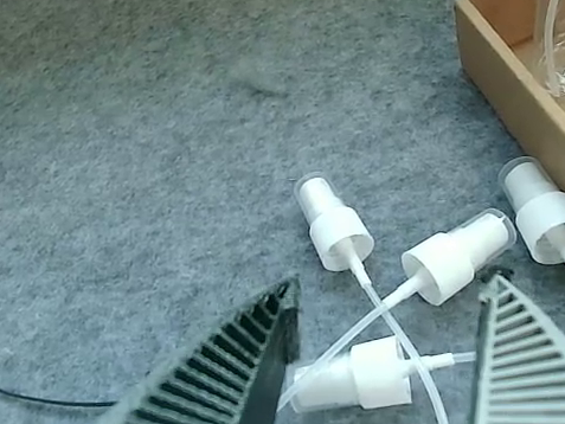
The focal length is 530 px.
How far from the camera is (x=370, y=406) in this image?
18.2cm

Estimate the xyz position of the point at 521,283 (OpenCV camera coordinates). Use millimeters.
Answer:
(91, 27, 199)

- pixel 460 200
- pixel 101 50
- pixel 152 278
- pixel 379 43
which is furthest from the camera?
pixel 101 50

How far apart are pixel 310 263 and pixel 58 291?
12.5cm

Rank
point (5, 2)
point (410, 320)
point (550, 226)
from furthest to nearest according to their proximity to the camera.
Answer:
point (5, 2)
point (410, 320)
point (550, 226)

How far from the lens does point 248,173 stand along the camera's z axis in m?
0.27

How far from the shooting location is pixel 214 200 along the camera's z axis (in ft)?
0.87

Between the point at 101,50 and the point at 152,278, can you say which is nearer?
the point at 152,278

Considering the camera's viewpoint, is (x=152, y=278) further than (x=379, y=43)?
No

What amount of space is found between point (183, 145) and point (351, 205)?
0.348 feet

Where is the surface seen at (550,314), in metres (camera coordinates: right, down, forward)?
(0.097, 0.037, 0.191)

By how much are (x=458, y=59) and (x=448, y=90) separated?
22 millimetres

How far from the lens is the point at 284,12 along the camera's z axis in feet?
1.09

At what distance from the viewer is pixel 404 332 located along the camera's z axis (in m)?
0.20

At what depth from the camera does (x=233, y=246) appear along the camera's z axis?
24.7 cm

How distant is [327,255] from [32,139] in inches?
8.57

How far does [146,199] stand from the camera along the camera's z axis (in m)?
0.28

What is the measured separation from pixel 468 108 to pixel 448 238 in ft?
0.28

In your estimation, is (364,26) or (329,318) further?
(364,26)

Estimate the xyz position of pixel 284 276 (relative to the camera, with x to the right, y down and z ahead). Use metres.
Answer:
(0.001, 0.028, 0.231)

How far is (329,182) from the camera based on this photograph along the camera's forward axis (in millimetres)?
251

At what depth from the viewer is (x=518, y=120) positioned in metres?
0.22
